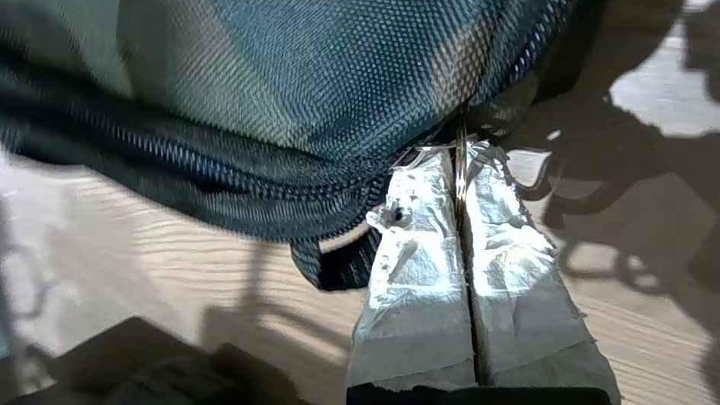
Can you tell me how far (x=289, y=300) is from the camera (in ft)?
1.25

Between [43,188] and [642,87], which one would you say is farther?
[43,188]

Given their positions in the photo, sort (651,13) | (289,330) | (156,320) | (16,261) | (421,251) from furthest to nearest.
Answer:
(16,261) > (156,320) > (289,330) > (651,13) > (421,251)

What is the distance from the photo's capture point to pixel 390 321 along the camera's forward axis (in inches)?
3.46

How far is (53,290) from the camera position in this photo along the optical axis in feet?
1.85

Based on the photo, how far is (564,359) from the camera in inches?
3.11

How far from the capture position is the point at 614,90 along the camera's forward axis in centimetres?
22.3

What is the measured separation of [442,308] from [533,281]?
2.0 cm

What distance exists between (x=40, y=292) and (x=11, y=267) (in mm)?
53

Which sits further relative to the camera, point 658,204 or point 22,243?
point 22,243

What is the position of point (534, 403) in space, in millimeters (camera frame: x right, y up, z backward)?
(25, -29, -69)

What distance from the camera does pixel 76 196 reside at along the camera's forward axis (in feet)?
1.62

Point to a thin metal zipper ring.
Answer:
[460,159]

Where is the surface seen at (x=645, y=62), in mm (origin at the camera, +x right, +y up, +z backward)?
(133, 65, -213)

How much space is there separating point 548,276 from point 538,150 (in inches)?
6.81

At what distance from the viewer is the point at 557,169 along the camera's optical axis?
250 mm

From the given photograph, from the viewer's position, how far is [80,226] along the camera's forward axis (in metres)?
0.50

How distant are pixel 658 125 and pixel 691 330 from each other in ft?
0.36
